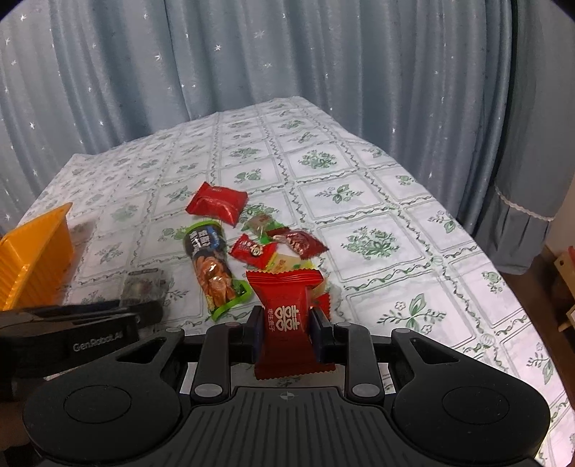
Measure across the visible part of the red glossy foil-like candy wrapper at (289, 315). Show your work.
Physical size ≈ 5.5 cm
Endpoints: (286, 271), (295, 375)
Size in pixels = sqrt((295 - 286)^2 + (375 - 271)^2) = 104 px
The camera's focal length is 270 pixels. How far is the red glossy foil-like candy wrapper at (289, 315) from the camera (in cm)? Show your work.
Distance = focal length * physical size / size in pixels = 270 * 5.5 / 104 = 14.3 cm
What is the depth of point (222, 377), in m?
0.063
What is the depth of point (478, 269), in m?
0.202
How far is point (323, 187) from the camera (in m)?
0.328
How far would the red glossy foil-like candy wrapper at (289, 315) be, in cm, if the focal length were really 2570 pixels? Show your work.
Distance = focal length * physical size / size in pixels = 2570 * 5.5 / 104 = 135.9 cm
